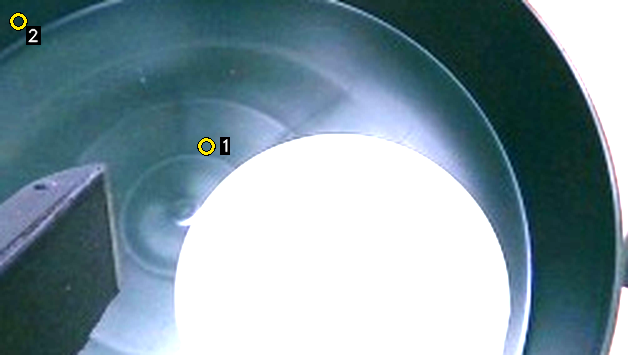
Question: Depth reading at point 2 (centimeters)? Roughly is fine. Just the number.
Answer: 26

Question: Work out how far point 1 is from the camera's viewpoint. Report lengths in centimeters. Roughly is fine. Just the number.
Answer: 24

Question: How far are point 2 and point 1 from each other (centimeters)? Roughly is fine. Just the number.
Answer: 12

